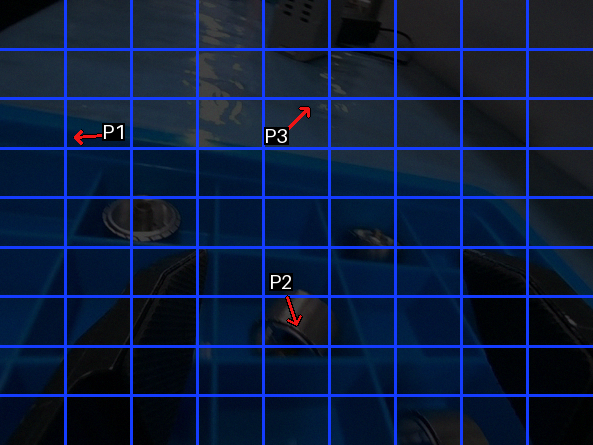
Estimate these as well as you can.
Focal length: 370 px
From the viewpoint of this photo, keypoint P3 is 40.7 centimeters away.
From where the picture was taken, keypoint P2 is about 13.7 centimeters away.
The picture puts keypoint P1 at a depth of 15.3 centimeters.
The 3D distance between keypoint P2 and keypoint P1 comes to 12.1 centimeters.
